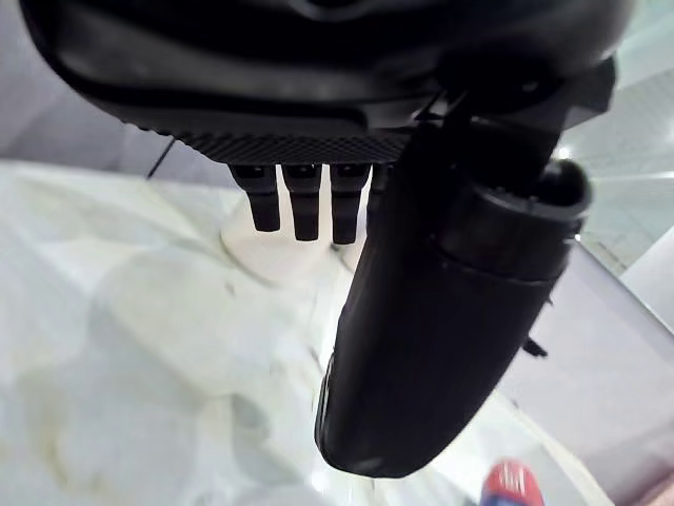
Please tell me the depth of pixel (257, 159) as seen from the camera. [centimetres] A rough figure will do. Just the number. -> 8
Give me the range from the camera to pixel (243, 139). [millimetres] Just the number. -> 67
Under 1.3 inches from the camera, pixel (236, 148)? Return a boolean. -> false
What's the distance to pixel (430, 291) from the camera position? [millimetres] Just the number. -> 43
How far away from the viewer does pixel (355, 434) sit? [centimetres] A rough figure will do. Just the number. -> 6
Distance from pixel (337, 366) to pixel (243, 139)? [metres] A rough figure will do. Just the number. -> 0.05
